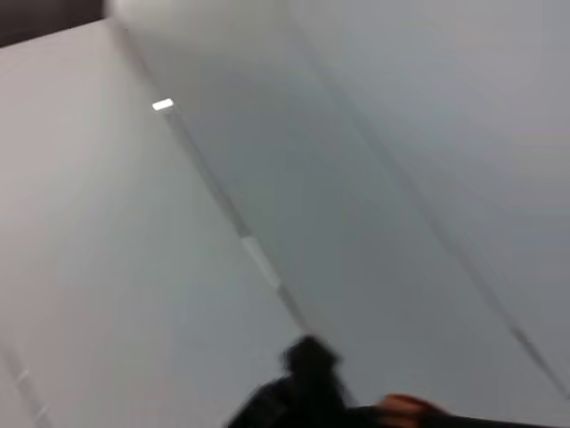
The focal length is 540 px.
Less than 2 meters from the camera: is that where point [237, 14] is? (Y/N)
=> Y
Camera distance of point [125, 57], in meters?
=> 1.004 meters
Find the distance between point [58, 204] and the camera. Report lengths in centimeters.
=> 87.1 centimeters
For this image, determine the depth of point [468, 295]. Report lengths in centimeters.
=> 57.5 centimeters
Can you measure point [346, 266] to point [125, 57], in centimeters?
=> 59.1 centimeters
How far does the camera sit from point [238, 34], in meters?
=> 0.737 meters
